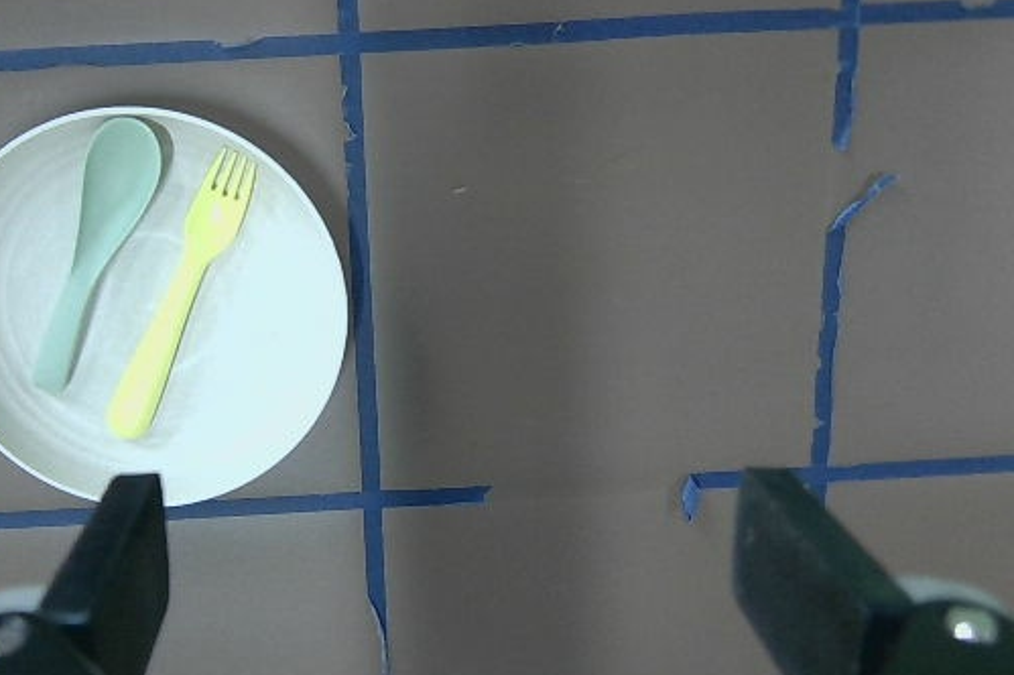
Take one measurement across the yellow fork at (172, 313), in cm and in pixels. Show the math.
Physical size ≈ 15.5 cm
Opposite edges: (118, 435), (242, 157)
Apparent size = √((242 − 118)² + (435 − 157)²) = 304 px
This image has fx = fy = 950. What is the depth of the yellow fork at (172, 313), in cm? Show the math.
Depth = focal length × physical size / apparent size = 950 × 15.5 / 304 = 48.4 cm
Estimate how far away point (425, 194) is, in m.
0.469
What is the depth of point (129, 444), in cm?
49.0
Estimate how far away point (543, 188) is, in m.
0.468
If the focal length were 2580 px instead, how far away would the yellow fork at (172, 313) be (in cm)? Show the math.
Depth = focal length × physical size / apparent size = 2580 × 15.5 / 304 = 131.5 cm
